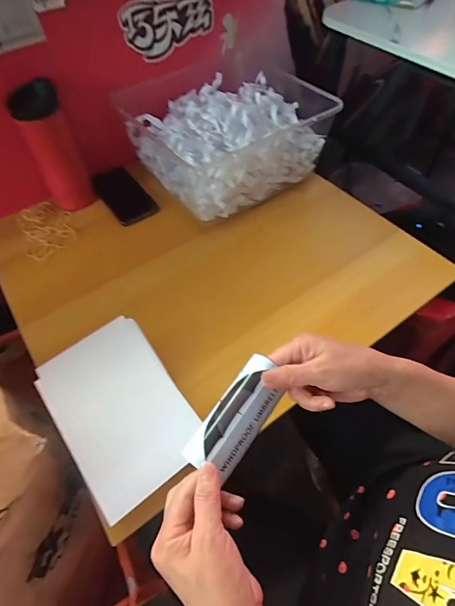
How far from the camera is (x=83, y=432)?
38.6 cm

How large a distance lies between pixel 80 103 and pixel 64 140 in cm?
15.7

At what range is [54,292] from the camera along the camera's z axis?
57.0 cm

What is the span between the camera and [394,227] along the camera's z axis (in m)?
0.591

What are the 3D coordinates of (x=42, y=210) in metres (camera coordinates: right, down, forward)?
(-0.347, -0.174, 0.651)

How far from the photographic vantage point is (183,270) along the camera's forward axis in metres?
0.562

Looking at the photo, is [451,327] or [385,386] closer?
[385,386]

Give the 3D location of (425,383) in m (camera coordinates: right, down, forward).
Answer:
(0.194, 0.079, 0.342)

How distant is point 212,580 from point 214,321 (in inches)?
12.98

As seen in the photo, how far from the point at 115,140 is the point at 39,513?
0.674 metres

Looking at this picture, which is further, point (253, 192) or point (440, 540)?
point (253, 192)

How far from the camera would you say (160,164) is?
1.968ft

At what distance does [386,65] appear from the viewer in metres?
1.000

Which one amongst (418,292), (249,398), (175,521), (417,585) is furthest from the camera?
(418,292)

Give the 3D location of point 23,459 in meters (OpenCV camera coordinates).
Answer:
(-0.204, 0.156, 0.348)

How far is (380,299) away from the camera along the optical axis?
1.749 feet

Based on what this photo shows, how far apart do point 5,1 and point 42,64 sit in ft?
0.494

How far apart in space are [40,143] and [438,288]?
2.207ft

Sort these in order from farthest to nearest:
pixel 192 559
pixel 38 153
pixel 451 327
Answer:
pixel 451 327
pixel 38 153
pixel 192 559

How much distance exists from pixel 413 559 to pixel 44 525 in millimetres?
395

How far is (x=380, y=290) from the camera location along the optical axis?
21.28 inches

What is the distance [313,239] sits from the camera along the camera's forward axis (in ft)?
2.089

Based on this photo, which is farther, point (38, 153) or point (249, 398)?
point (38, 153)
